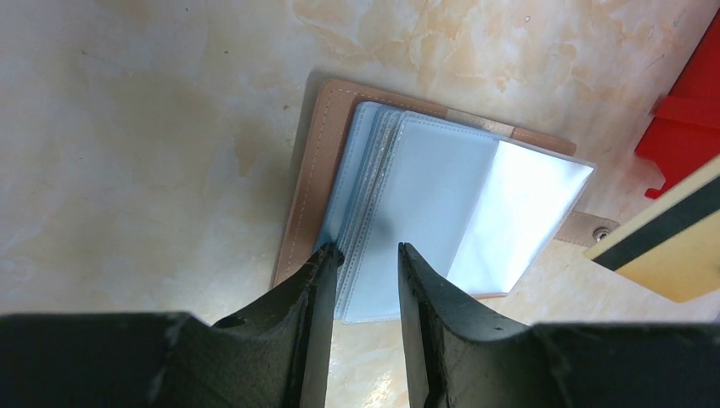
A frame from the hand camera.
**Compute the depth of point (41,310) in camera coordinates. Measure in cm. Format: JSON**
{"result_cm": 11.4}

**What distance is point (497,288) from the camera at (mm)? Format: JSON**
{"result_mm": 211}

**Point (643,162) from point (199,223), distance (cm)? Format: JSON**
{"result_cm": 29.6}

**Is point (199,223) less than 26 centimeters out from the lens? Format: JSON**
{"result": true}

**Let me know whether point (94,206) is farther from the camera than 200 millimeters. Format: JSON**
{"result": false}

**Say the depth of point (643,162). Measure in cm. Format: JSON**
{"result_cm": 26.4}

